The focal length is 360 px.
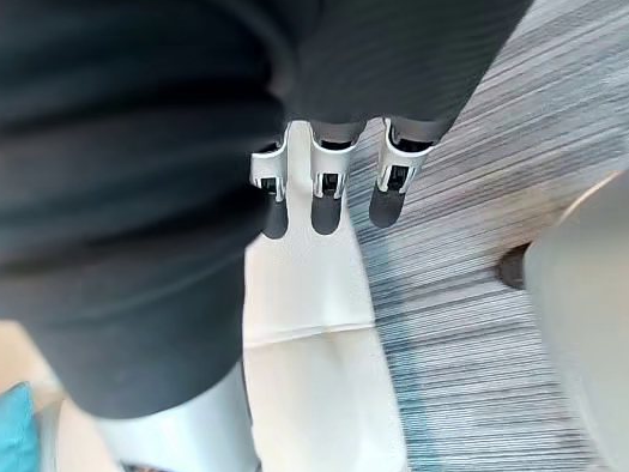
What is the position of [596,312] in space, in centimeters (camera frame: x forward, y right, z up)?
(19.8, 15.1, -4.1)

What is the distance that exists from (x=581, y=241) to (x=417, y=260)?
426 mm

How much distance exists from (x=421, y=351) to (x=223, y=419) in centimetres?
59.9

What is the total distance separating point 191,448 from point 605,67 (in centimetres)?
69.3

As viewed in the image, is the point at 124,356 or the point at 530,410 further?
the point at 530,410

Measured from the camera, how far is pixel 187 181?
0.179 feet

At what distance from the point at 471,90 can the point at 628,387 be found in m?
0.19

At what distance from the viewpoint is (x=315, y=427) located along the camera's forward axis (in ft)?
1.19

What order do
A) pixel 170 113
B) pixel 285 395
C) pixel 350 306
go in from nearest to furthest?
pixel 170 113
pixel 285 395
pixel 350 306

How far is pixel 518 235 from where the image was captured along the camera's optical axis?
564 mm

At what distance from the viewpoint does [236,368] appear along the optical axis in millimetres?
74

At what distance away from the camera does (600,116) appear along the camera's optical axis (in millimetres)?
532

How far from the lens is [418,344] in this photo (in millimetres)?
618

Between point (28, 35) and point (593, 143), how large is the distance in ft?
2.15

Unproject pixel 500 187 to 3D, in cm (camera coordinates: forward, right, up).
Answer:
(58.1, 28.7, 7.3)

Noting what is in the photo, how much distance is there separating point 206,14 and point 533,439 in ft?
2.23

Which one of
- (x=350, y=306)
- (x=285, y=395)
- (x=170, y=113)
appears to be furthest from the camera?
(x=350, y=306)

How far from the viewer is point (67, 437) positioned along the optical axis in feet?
1.31

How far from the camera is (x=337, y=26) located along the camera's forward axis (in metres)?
0.06

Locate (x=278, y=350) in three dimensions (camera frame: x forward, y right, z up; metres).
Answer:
(0.358, -0.036, -0.116)

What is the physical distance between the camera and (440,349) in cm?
60.2

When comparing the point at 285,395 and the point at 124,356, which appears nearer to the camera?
the point at 124,356

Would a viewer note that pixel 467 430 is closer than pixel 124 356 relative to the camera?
No
